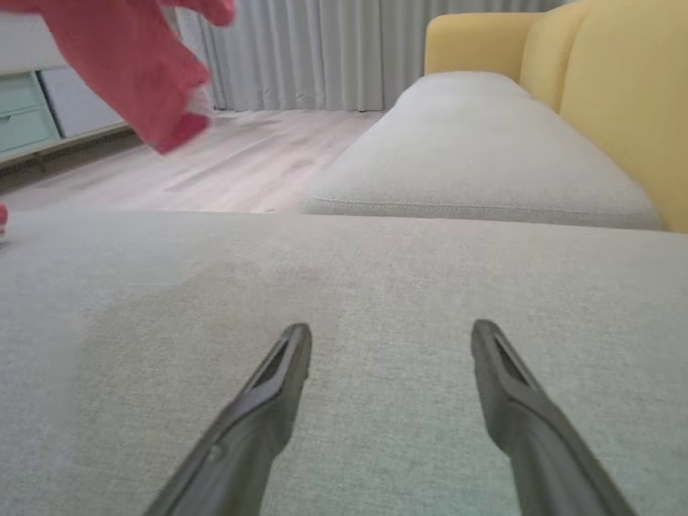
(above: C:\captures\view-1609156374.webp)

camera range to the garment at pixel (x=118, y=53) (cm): 24.3
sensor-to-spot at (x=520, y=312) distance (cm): 24.8
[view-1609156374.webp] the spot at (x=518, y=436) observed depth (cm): 7.0
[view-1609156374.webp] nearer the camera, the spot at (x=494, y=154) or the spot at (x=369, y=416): spot at (x=369, y=416)
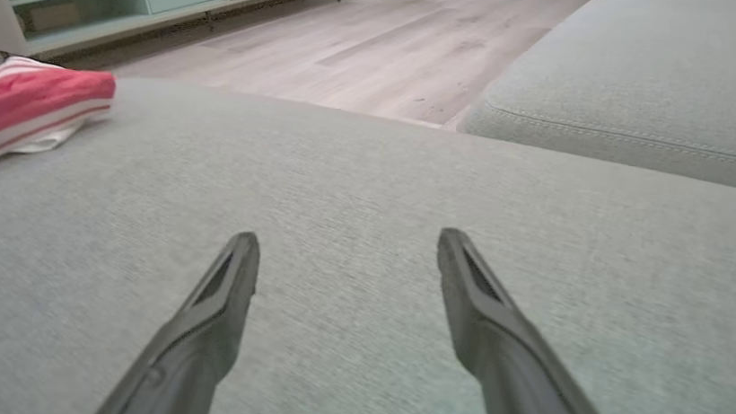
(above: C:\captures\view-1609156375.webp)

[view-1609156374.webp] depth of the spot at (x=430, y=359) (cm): 21.5
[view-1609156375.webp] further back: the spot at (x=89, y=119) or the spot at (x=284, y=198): spot at (x=89, y=119)
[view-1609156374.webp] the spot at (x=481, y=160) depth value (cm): 65.1
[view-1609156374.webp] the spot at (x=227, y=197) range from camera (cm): 173.5
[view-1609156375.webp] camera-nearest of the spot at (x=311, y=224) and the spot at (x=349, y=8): spot at (x=311, y=224)
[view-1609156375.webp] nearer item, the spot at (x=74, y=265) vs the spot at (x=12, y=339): spot at (x=12, y=339)
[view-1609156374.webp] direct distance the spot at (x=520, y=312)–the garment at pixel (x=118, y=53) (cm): 28.3
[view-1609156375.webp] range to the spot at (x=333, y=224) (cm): 21.5
